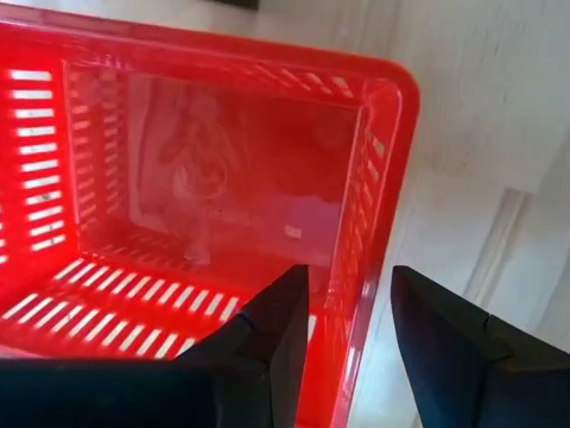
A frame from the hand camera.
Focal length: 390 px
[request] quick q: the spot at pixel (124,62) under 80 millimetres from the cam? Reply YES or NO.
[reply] NO
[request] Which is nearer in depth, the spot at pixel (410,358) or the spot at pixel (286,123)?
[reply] the spot at pixel (410,358)
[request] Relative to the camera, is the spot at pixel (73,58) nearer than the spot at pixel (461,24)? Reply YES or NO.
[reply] NO
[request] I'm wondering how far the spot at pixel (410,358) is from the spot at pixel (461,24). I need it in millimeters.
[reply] about 113 millimetres
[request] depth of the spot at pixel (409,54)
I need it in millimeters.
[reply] about 135 millimetres
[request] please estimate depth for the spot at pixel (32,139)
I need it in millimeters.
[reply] about 168 millimetres
